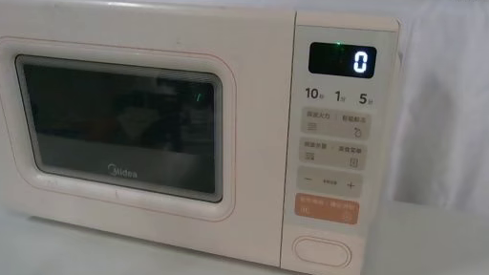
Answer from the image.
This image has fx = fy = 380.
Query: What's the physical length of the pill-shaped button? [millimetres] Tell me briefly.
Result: Around 55 millimeters long.
